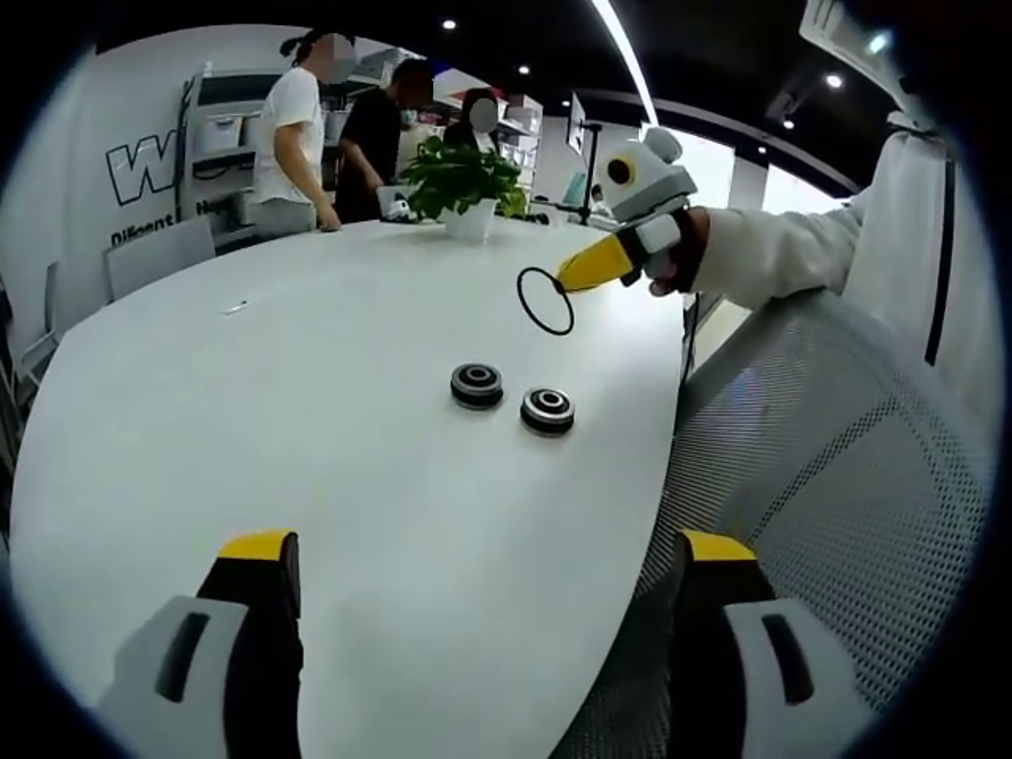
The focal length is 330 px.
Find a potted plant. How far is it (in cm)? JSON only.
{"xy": [462, 182], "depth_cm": 75.3}
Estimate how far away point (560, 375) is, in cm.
32.5
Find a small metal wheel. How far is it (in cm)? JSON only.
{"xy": [476, 383], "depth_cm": 26.3}
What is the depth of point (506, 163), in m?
0.769
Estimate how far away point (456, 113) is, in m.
2.607
